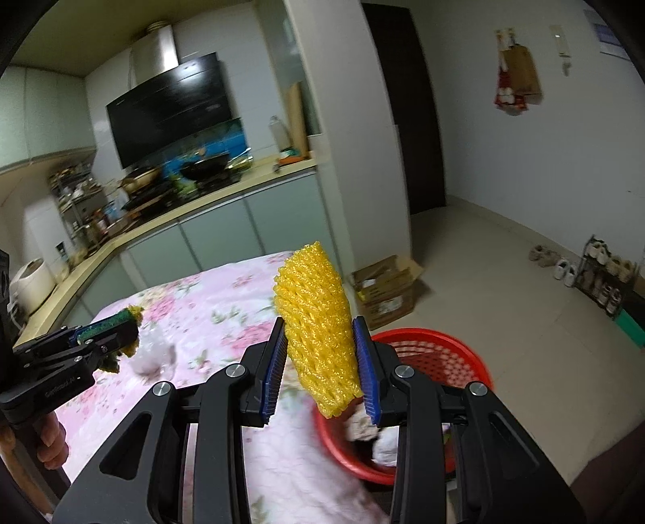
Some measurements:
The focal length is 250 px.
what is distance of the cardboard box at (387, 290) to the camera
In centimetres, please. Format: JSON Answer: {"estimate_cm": 109.0}
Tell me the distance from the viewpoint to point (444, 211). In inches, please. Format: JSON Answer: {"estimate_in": 81.1}
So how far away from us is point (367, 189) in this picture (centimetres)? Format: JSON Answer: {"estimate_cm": 101.0}
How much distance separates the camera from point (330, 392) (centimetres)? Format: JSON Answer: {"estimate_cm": 8.4}
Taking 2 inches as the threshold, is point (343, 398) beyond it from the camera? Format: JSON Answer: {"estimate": true}
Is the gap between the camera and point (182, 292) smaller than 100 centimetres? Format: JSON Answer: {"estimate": true}
